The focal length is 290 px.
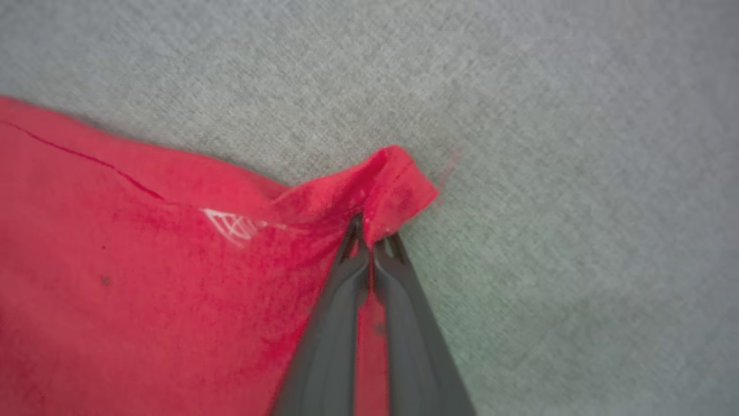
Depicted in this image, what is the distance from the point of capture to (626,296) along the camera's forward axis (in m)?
0.11

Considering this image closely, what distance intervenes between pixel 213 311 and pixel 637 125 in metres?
0.17

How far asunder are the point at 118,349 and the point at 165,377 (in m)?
0.02

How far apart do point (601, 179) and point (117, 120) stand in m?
0.17

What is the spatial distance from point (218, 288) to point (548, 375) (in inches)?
5.08

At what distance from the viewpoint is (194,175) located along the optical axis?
0.292ft

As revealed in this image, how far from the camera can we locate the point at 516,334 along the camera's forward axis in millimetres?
106

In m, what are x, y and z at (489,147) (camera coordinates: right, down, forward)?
(0.043, -0.021, 0.100)

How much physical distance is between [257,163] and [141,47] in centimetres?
5.5

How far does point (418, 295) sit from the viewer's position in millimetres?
67

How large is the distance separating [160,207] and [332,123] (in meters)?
0.06

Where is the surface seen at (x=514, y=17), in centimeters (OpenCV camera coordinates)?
(5.2, -6.8, 9.9)

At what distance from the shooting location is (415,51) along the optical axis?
9.6 cm

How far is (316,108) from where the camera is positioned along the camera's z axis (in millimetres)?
95

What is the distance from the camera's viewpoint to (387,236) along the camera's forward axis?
8.8cm

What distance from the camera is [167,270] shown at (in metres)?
0.09

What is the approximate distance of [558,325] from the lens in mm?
107

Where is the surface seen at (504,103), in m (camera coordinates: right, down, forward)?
(0.048, -0.036, 0.099)
